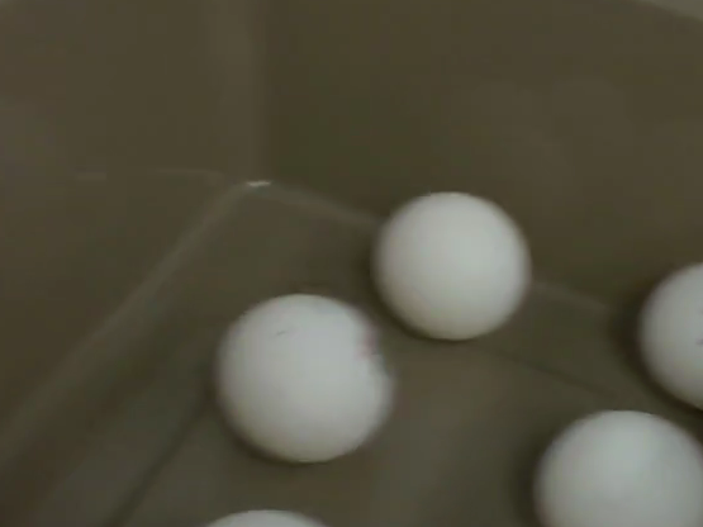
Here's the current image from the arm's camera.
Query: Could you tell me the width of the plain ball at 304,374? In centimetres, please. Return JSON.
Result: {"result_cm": 4.1}
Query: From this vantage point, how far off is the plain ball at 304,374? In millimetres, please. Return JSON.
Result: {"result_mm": 262}
